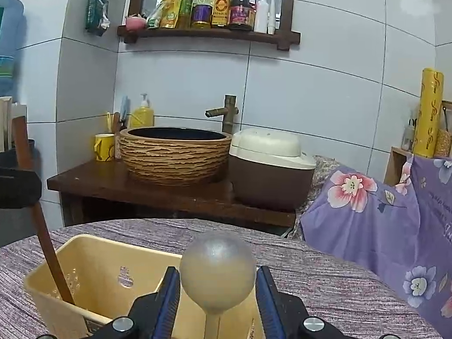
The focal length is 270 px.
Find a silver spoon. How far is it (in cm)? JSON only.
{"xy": [219, 275], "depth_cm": 11.7}
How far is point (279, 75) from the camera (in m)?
0.97
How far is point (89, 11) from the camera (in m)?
0.69
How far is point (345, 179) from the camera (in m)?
0.67
